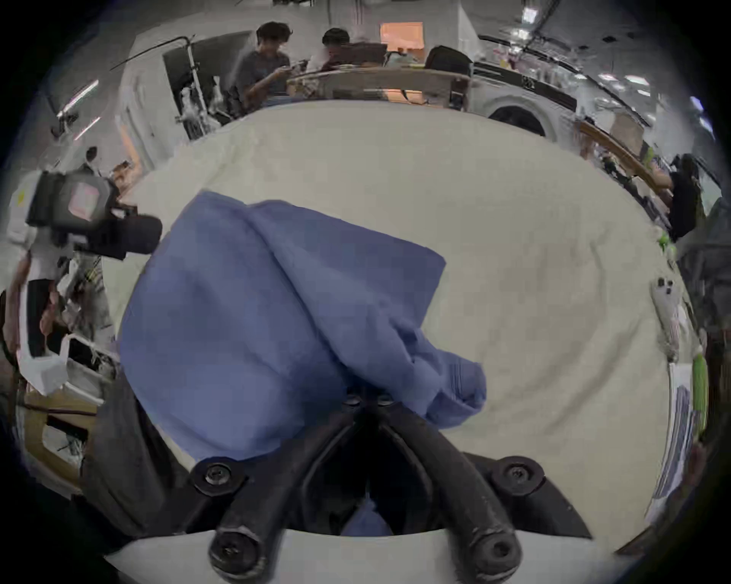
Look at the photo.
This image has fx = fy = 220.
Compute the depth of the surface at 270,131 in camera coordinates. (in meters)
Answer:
The depth is 0.424 m.
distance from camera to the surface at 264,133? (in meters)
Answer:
I'd estimate 0.419 m.
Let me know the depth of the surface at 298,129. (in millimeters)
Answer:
Maybe 397 mm.
